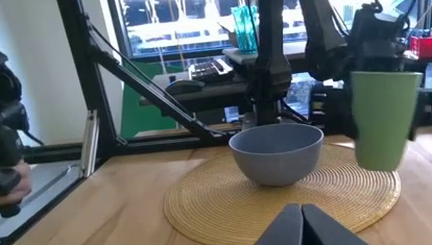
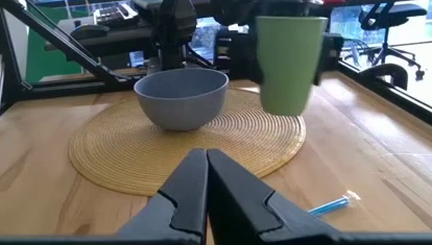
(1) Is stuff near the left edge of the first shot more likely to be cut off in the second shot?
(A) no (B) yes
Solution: (B)
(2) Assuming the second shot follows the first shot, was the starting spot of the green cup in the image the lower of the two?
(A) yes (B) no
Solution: (A)
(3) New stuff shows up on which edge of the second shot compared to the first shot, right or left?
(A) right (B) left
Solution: (A)
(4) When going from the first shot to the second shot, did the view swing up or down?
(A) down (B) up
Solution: (A)
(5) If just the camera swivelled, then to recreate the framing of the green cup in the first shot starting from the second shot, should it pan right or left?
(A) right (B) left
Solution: (B)
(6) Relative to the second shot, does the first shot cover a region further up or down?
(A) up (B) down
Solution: (A)
